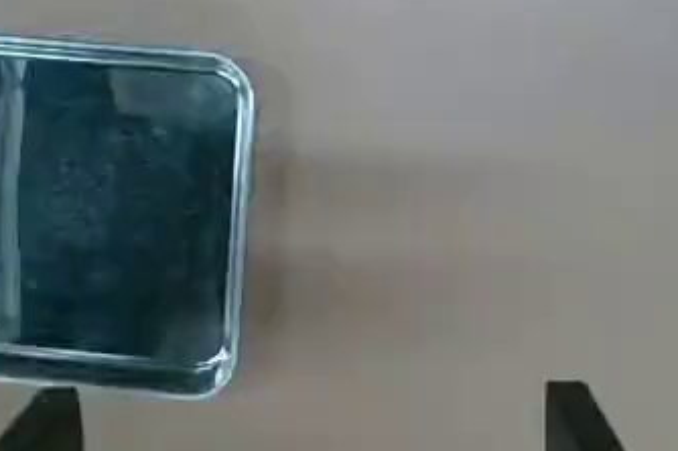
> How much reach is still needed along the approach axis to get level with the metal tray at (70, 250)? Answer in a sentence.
Depth-wise, along the approach, the metal tray at (70, 250) lies in front of the fingers by 304mm.
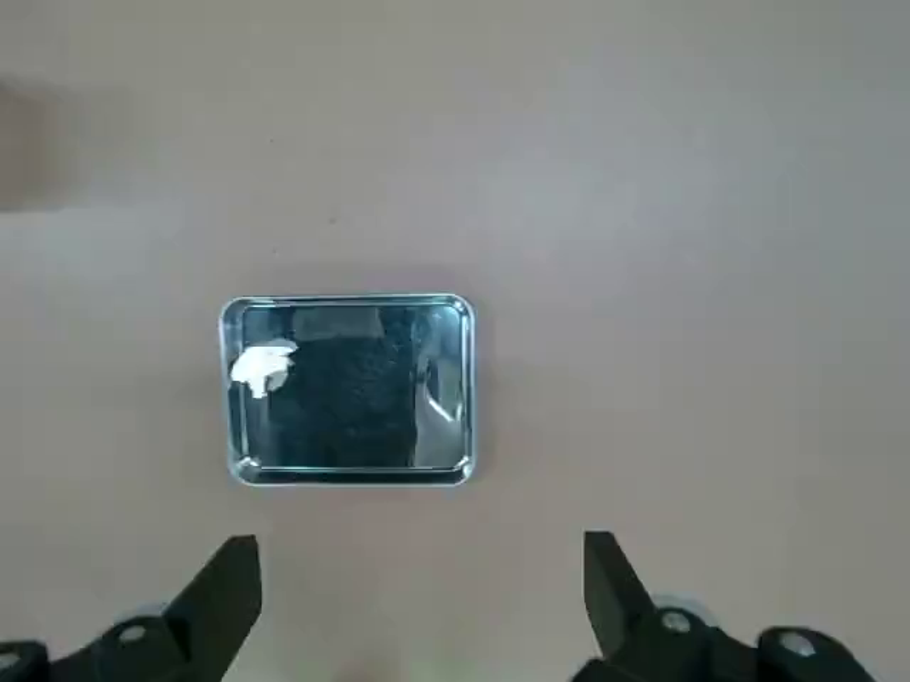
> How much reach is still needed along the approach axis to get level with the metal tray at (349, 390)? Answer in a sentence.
Depth-wise, along the approach, the metal tray at (349, 390) lies in front of the fingers by 431mm.
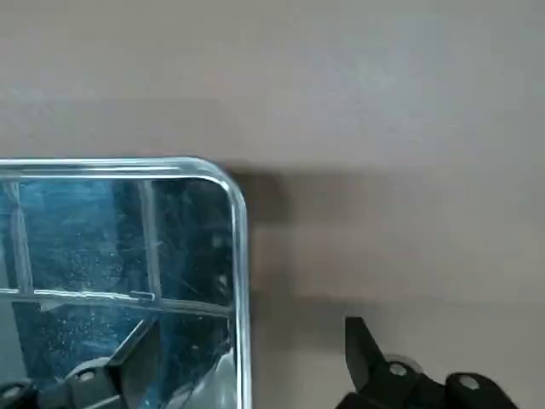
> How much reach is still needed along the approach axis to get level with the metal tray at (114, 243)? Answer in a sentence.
Depth-wise, along the approach, the metal tray at (114, 243) lies in front of the fingers by 36mm.
